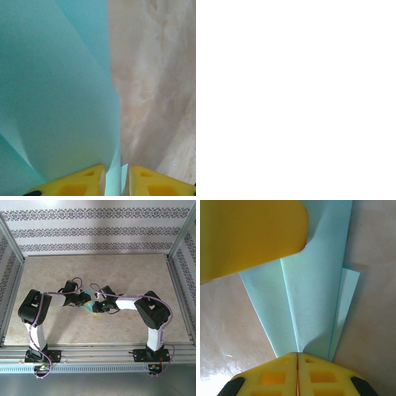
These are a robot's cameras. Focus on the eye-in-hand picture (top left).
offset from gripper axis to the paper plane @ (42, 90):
Left 2.7 centimeters / up 5.0 centimeters
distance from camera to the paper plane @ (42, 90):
6.3 centimeters
